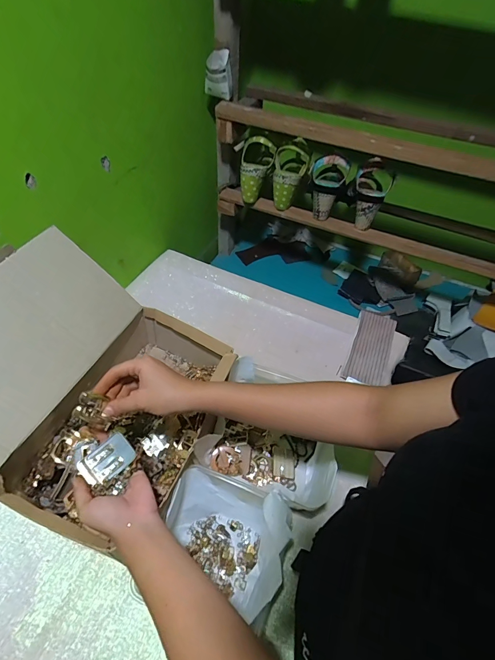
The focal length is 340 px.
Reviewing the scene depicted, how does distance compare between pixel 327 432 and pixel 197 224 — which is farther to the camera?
pixel 197 224

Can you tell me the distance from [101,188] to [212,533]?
60.7 centimetres

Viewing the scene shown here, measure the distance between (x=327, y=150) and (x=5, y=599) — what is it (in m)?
0.929

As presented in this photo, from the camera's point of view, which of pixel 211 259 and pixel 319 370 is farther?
pixel 211 259

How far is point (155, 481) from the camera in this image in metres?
0.493

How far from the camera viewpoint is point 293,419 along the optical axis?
15.38 inches

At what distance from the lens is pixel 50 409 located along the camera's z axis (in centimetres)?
48.4

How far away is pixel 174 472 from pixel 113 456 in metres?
0.114

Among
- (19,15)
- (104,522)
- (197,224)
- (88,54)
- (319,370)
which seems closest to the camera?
(104,522)

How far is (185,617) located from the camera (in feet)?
0.976

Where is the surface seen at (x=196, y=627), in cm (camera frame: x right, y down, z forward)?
(-4.4, 25.3, 28.8)

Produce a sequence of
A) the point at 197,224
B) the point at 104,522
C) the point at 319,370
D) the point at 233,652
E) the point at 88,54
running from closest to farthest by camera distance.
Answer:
1. the point at 233,652
2. the point at 104,522
3. the point at 88,54
4. the point at 319,370
5. the point at 197,224

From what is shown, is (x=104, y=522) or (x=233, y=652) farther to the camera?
(x=104, y=522)

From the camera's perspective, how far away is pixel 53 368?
1.640 ft

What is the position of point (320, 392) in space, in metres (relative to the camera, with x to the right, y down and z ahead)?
(0.085, 0.072, 0.394)

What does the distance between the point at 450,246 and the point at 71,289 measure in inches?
36.68

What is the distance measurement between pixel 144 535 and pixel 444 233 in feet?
3.122

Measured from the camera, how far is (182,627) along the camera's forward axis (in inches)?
11.53

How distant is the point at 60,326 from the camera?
0.519 m

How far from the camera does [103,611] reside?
0.426 m

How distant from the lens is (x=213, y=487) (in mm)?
493

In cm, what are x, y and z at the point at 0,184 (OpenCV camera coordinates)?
(-33.5, -19.8, 46.1)

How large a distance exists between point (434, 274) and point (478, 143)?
480mm
